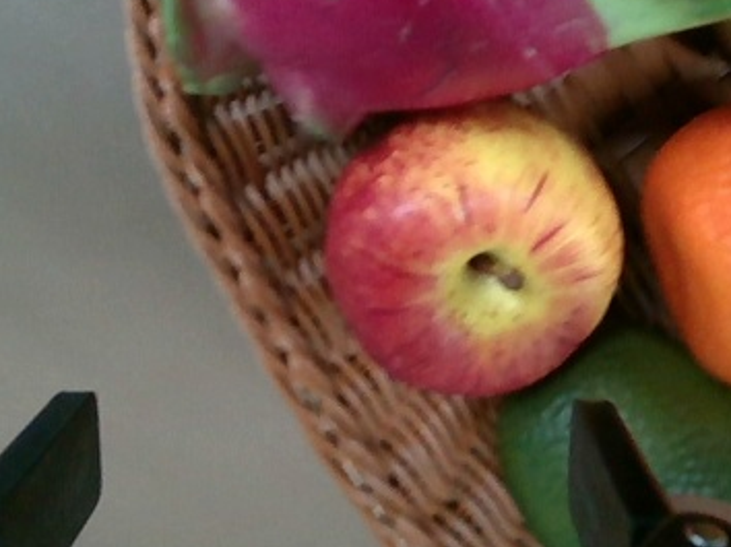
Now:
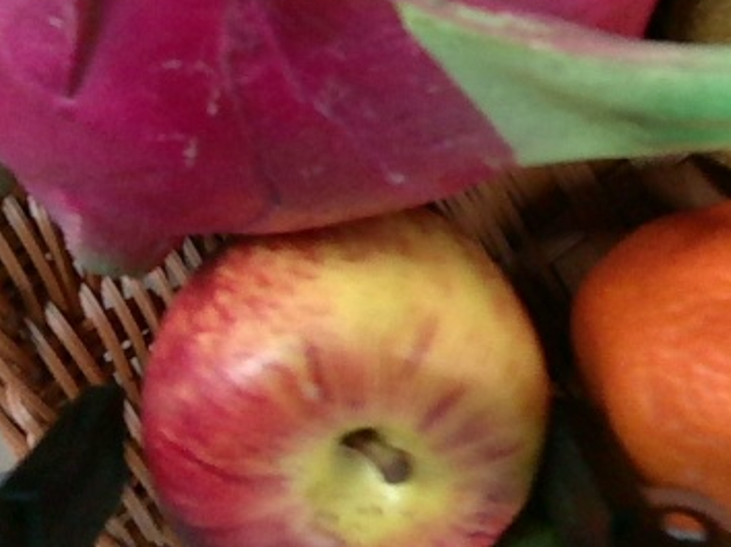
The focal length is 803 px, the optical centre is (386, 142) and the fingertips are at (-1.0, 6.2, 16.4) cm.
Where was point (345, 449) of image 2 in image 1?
[472, 270]
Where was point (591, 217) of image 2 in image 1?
[652, 121]
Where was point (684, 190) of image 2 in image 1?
[723, 94]
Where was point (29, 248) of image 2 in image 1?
[234, 142]
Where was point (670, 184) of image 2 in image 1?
[712, 92]
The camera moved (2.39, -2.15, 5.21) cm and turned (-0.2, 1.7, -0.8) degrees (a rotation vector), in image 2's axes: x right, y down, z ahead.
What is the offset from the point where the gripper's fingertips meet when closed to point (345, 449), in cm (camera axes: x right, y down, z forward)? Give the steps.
Match in image 1: (472, 270)
Lens distortion: small
With the camera's turn undone = (472, 270) rotated by (0.2, -1.7, 0.8) degrees = (446, 268)
Parallax in y = 268 − 449 = -181 px
Pixels from centre = 268 − 142 = 126 px
Depth = (focal length × move down − pixels from centre × move ahead) / parallax = (803 × (-2.15) − 126 × 5.21) / (-181) = (-1726.45 − 656.46) / (-181) = -2382.91 / (-181) = 13.2 cm
Right of the camera = (x − centre x) × depth / focal length = (345 − 386) × 13.2 / 803 = -0.7 cm
Down from the camera = (y − centre y) × depth / focal length = (449 − 142) × 13.2 / 803 = 5.0 cm
From the fingertips = (right, down, depth) − fingertips = (-0.7, 5.0, 13.2) − (-1.0, 6.2, 16.4) = (0.3, -1.2, -3.2) cm
Between the fingers? maybe
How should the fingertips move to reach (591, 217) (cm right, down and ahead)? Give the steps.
Match in image 1: (652, 121)
Lens distortion: small
With the camera's turn undone = (652, 121) rotated by (0.2, -1.7, 0.8) degrees = (626, 122)
Parallax in y = 122 − 217 = -95 px
Pixels from centre = 122 − 142 = -20 px
Depth = (focal length × move down − pixels from centre × move ahead) / parallax = (803 × (-2.15) − (-20) × 5.21) / (-95) = (-1726.45 − (-104.2)) / (-95) = -1622.25 / (-95) = 17.1 cm
Right of the camera = (x − centre x) × depth / focal length = (591 − 386) × 17.1 / 803 = 4.4 cm
Down from the camera = (y − centre y) × depth / focal length = (217 − 142) × 17.1 / 803 = 1.6 cm
From the fingertips = (right, down, depth) − fingertips = (4.4, 1.6, 17.1) − (-1.0, 6.2, 16.4) = (5.4, -4.6, 0.7) cm
Between the fingers? no
